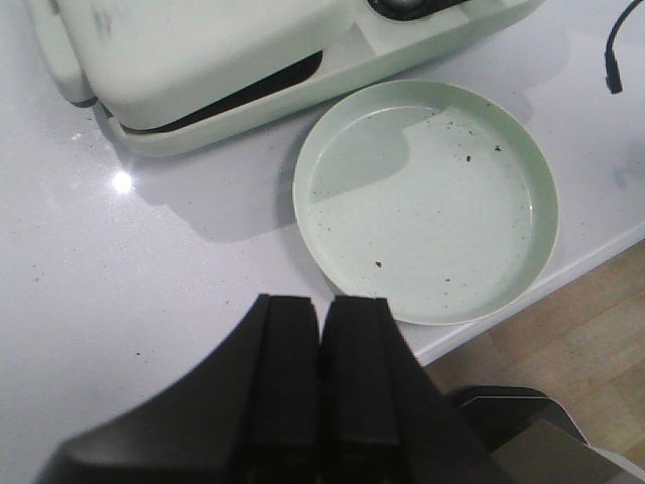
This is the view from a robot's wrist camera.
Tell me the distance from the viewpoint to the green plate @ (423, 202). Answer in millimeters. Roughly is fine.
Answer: Somewhere near 367 mm.
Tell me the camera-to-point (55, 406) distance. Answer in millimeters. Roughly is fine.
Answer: It's 307 mm away.
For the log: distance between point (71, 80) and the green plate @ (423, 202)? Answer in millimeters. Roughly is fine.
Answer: approx 242 mm
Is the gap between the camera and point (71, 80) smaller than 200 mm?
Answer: no
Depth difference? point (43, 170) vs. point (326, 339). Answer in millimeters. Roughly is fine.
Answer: Point (43, 170) is 263 mm farther back.
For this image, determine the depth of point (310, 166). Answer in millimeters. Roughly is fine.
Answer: It's about 369 mm away.
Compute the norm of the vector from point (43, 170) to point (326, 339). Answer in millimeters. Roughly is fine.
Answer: Close to 338 mm.
